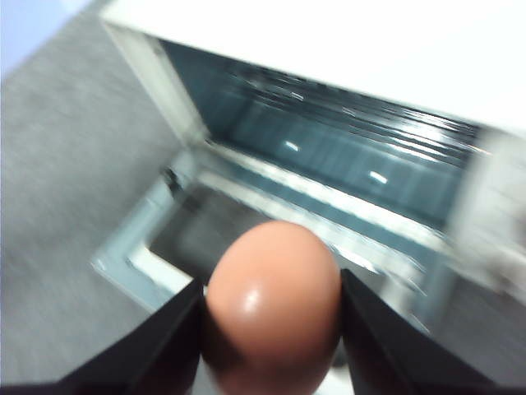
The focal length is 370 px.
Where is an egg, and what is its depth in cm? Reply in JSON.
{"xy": [271, 328], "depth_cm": 9.3}
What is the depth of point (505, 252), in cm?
24.6
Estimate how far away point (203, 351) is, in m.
0.10
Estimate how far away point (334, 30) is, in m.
0.23
